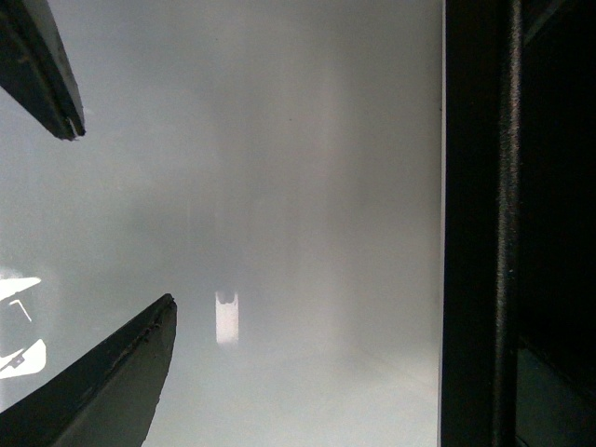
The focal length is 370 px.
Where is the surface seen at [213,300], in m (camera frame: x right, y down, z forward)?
(-0.047, 0.040, 0.207)

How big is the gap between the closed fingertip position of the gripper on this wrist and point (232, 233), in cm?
12.0

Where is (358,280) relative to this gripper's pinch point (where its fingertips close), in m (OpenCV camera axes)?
(0.033, 0.013, 0.151)

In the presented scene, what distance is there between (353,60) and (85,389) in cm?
23.7

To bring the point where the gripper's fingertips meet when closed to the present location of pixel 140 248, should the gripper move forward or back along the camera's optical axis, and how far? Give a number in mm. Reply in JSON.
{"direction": "forward", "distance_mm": 87}

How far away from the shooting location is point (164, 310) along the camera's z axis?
9.1 cm

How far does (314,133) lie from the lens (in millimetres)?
231

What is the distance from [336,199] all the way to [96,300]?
147 mm

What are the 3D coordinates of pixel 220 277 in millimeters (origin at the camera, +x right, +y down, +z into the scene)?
(-44, 27, 208)

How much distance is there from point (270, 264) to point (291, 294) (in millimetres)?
24

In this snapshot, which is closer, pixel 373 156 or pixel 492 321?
pixel 492 321

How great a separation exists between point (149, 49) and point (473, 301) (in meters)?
0.190

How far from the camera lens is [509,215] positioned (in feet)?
0.236

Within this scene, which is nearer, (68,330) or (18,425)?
(18,425)

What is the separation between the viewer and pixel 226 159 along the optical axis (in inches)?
8.15

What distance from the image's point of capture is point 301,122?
22.7cm

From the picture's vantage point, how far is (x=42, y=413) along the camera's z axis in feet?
0.202

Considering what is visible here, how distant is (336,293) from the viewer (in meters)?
0.243

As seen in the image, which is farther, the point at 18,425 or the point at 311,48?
the point at 311,48

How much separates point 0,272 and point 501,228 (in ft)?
0.641

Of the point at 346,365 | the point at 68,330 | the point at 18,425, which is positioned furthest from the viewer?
the point at 346,365

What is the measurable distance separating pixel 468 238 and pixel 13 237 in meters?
0.185

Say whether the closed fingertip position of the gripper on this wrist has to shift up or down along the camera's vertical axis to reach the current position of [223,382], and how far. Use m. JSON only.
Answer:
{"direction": "down", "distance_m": 0.065}

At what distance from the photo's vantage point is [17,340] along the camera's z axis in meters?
0.166

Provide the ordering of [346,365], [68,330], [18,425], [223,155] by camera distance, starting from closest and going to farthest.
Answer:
[18,425], [68,330], [223,155], [346,365]

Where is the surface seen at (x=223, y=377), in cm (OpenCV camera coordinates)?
(-4.2, 8.5, 21.0)

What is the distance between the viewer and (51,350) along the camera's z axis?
0.563 feet
